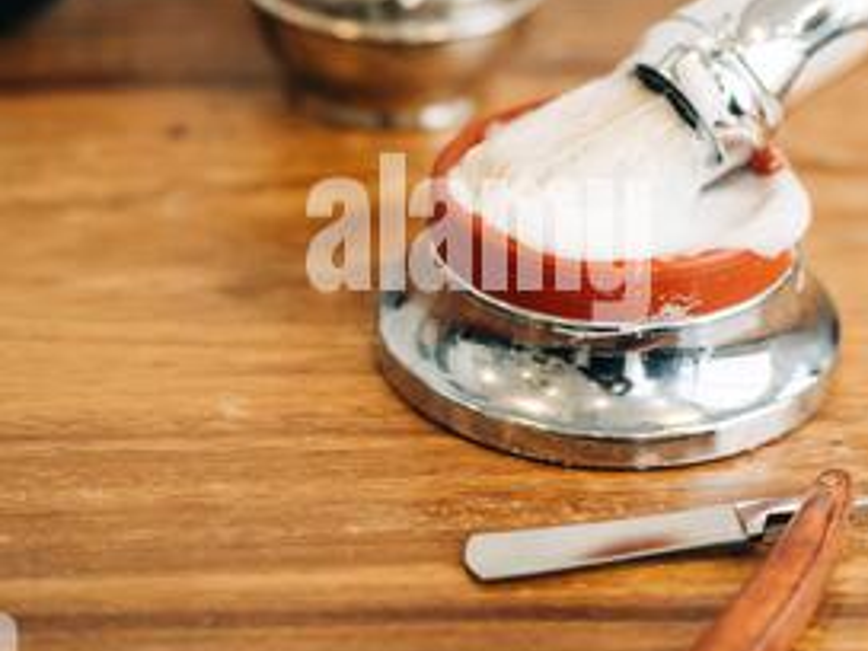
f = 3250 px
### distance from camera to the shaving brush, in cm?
71.1 centimetres.

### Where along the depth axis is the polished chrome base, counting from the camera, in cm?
69.2 centimetres or so.

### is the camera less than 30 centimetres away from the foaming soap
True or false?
False

